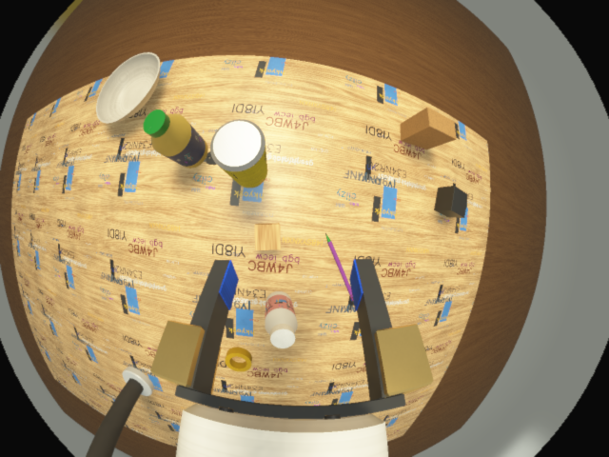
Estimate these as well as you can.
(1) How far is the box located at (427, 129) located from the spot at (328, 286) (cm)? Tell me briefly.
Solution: The estimated distance from the spot at (328, 286) to the box located at (427, 129) is 31.5 cm.
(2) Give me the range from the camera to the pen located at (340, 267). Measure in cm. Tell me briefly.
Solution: The distance from the camera to the pen located at (340, 267) is 32.4 cm.
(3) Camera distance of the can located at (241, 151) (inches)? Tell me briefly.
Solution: The can located at (241, 151) is at a depth of 6.5 in.
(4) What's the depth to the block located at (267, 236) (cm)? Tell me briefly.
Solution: The block located at (267, 236) sits 27.3 cm from the camera.
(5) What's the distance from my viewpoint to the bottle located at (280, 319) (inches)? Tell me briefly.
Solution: From the lens, the bottle located at (280, 319) is about 9.2 in away.
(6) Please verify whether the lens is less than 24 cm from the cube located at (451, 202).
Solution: nope
